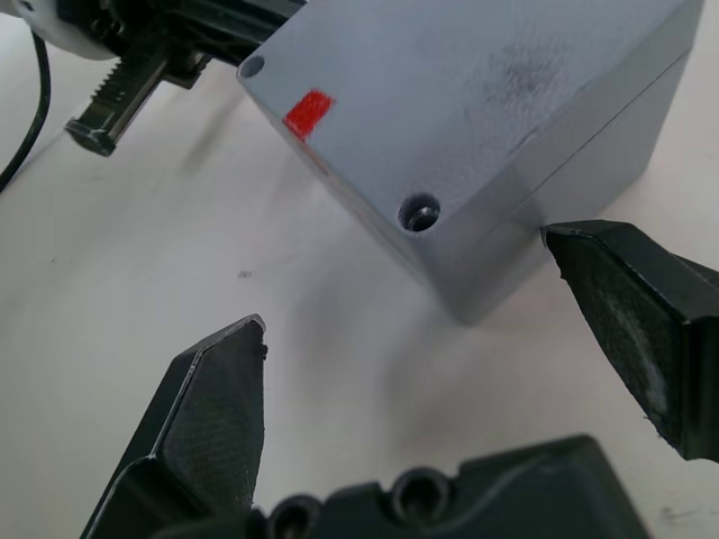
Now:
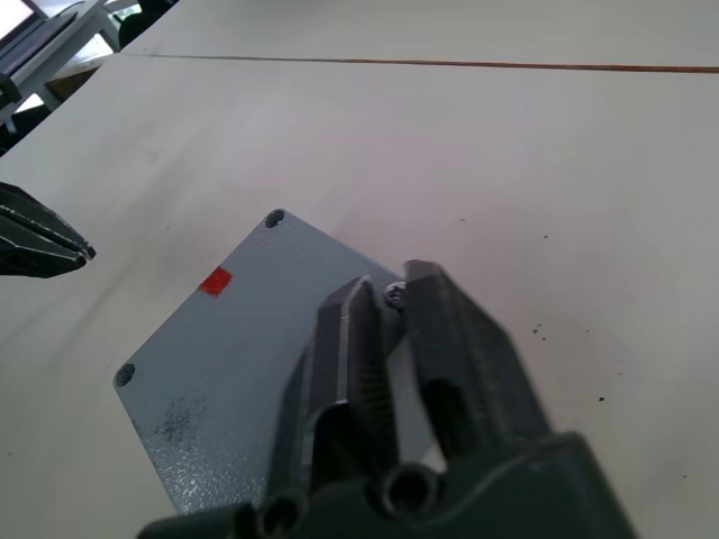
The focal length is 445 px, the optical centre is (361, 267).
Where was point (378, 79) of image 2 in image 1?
out of view
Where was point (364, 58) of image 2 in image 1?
out of view
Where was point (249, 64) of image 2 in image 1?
out of view
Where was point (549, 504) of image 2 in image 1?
on the gripper
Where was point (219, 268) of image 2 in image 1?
moved
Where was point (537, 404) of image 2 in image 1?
on the gripper
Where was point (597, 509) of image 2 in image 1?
on the gripper
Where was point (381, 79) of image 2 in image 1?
out of view
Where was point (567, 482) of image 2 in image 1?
on the gripper
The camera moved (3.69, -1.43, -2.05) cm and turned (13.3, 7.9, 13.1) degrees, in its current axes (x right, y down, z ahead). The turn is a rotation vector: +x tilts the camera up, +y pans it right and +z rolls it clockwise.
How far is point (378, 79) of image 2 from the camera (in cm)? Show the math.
Same point in image 1: out of view, so can't triangulate
Estimated depth ≈ 26.3 cm
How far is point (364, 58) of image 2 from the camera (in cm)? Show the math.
Same point in image 1: out of view, so can't triangulate
Estimated depth ≈ 28.4 cm
